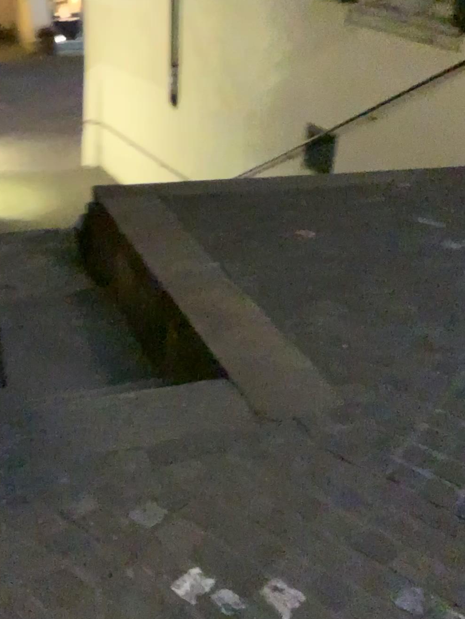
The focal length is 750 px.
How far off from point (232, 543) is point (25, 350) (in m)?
2.10

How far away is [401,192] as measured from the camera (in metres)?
4.70

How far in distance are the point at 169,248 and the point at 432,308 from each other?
129 centimetres

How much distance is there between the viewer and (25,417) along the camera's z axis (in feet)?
7.63

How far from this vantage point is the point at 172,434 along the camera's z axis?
2.29 m

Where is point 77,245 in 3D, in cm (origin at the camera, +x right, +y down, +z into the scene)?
(-100, -42, 481)

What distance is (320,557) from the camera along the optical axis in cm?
183

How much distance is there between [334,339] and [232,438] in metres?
0.75

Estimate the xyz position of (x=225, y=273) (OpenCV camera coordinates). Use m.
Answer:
(-0.03, -0.17, 3.40)

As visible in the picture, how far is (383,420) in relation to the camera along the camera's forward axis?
2.39 m

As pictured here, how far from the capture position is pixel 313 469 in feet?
7.04

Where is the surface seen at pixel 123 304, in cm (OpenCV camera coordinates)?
(-59, -3, 405)

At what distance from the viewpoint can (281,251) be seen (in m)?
3.66

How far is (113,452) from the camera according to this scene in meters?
2.19

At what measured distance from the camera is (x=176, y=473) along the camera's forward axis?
2113mm

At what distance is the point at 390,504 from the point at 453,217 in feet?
8.58
